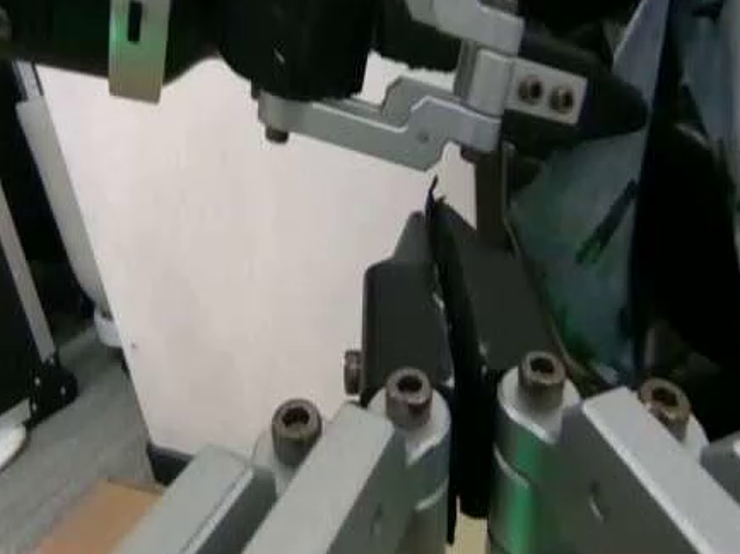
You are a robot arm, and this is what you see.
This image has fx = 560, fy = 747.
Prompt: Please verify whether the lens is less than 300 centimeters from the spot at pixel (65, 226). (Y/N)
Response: Y

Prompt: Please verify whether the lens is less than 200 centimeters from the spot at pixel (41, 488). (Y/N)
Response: Y

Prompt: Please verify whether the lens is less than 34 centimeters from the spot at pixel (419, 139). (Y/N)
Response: Y

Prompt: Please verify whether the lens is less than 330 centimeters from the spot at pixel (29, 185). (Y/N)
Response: Y

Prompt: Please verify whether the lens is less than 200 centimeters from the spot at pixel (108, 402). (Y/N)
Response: Y

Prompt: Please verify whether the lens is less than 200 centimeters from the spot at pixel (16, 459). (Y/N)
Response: Y

